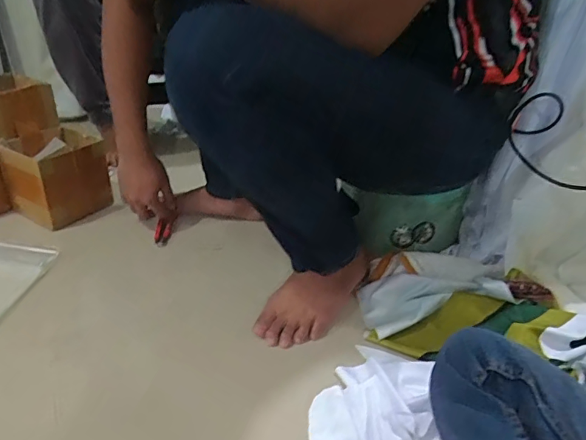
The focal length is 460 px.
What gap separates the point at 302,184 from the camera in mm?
826

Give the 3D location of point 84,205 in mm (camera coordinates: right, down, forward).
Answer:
(-434, -31, 965)

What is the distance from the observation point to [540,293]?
76.2 cm

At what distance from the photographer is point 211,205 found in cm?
102.0

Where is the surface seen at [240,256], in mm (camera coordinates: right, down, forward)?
(-106, 72, 928)

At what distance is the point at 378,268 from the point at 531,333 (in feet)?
0.862

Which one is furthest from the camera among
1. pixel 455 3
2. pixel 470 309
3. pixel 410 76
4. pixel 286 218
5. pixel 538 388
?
pixel 286 218

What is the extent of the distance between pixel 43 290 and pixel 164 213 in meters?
0.262

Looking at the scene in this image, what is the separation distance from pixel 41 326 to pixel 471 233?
0.757 m

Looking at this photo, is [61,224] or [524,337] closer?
[524,337]

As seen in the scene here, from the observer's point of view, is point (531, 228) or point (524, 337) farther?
point (531, 228)

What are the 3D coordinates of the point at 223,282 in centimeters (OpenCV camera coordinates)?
(-13.3, 12.1, 89.1)

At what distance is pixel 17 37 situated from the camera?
1277mm

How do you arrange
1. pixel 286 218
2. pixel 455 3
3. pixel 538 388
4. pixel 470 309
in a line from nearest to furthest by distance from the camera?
pixel 538 388, pixel 455 3, pixel 470 309, pixel 286 218

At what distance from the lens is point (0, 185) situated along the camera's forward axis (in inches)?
36.58

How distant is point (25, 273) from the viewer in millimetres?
814

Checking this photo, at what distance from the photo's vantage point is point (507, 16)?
0.589 m

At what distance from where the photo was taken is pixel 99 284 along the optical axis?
81.0 cm

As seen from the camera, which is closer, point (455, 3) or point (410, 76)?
point (455, 3)

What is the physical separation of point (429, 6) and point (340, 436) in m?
0.546

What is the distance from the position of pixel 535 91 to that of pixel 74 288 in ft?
2.686

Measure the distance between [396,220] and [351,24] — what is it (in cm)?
33.6

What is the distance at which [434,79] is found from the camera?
665mm
